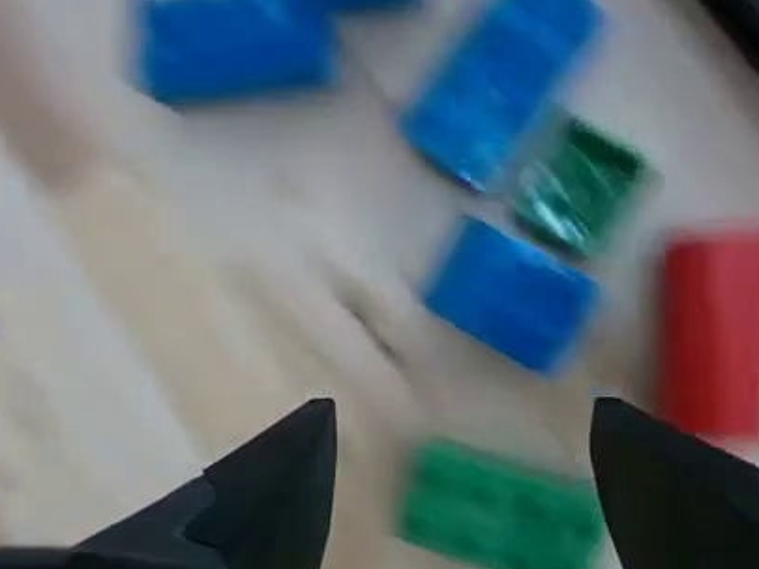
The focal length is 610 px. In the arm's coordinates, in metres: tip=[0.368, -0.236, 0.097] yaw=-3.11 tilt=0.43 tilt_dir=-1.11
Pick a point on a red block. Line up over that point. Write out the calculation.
Red block: at (714, 369)
Where the gripper would land: (490, 384)
Error right in the picture ≈ 0.062 m
Error up in the picture ≈ 0.007 m
Picture right, in the arm's axes = (cos(yaw), sin(yaw)) = (cos(-3.11), sin(-3.11)) = (-1.000, -0.032)
Picture up, in the arm's axes = (-sin(yaw), cos(yaw)) = (0.032, -1.000)
Move = error right · picture right + error up · picture up = 0.062 · (-1.000, -0.032) + 0.007 · (0.032, -1.000) = (-0.062, -0.009) m
Goal = tip + move = (0.368, -0.236) + (-0.062, -0.009) = (0.306, -0.245) m
Distance to move = √((-0.062)² + (-0.009)²) = 0.063 m
Already lined up (within 0.02 m)? 0.063 ≥ 0.02, so no
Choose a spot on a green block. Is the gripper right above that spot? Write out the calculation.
Green block: at (497, 515)
Where the gripper would land: (490, 384)
Error right in the picture ≈ 0.003 m
Error up in the picture ≈ -0.038 m
Picture right, in the arm's axes = (cos(yaw), sin(yaw)) = (cos(-3.11), sin(-3.11)) = (-1.000, -0.032)
Picture up, in the arm's axes = (-sin(yaw), cos(yaw)) = (0.032, -1.000)
Move = error right · picture right + error up · picture up = 0.003 · (-1.000, -0.032) + (-0.038) · (0.032, -1.000) = (-0.004, 0.038) m
Goal = tip + move = (0.368, -0.236) + (-0.004, 0.038) = (0.364, -0.198) m
Distance to move = √((-0.004)² + 0.038²) = 0.038 m
Lined up (within 0.02 m)? 0.038 ≥ 0.02, so no
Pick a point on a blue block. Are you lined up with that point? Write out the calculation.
Blue block: at (514, 298)
Where the gripper would land: (490, 384)
Error right in the picture ≈ 0.008 m
Error up in the picture ≈ 0.028 m
Picture right, in the arm's axes = (cos(yaw), sin(yaw)) = (cos(-3.11), sin(-3.11)) = (-1.000, -0.032)
Picture up, in the arm's axes = (-sin(yaw), cos(yaw)) = (0.032, -1.000)
Move = error right · picture right + error up · picture up = 0.008 · (-1.000, -0.032) + 0.028 · (0.032, -1.000) = (-0.007, -0.028) m
Goal = tip + move = (0.368, -0.236) + (-0.007, -0.028) = (0.361, -0.264) m
Distance to move = √((-0.007)² + (-0.028)²) = 0.029 m
Lined up (within 0.02 m)? 0.029 ≥ 0.02, so no
